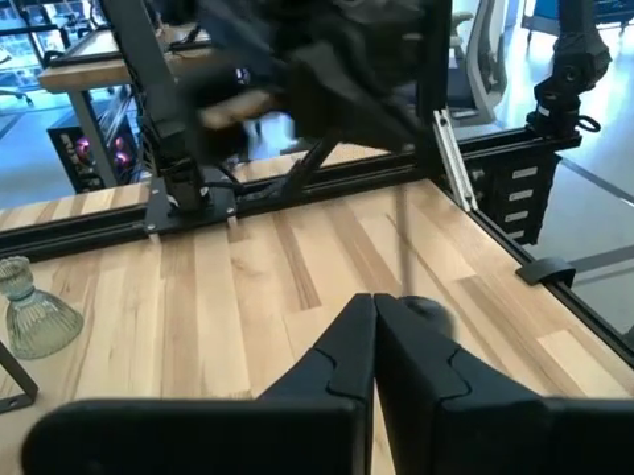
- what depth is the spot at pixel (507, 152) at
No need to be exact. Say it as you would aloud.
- sixty-eight centimetres
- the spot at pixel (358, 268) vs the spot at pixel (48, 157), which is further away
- the spot at pixel (48, 157)
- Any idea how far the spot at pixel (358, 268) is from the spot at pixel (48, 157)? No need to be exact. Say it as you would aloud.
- three hundred forty-three centimetres
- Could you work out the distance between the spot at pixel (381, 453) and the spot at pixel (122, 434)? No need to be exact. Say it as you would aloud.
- thirty-four centimetres
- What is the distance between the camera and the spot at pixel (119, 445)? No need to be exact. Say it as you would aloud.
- four centimetres
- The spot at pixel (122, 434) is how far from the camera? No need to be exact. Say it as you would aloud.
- four centimetres
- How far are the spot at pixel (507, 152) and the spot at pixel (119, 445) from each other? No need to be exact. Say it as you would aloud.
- seventy-four centimetres
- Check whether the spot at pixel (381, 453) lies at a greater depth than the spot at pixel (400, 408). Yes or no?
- yes
